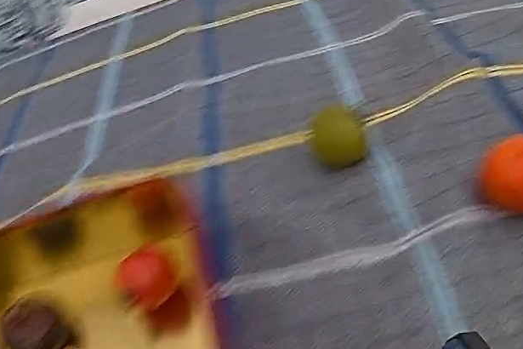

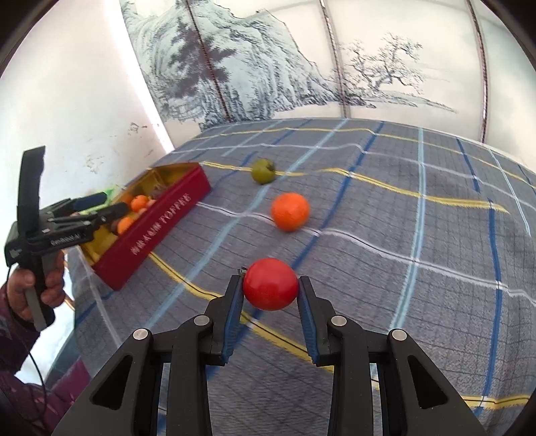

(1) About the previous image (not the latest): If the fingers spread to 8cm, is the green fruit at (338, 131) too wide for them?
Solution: no
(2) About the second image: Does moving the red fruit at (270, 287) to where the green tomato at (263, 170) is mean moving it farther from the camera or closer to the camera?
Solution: farther
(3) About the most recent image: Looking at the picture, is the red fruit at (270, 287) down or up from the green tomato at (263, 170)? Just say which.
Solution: down
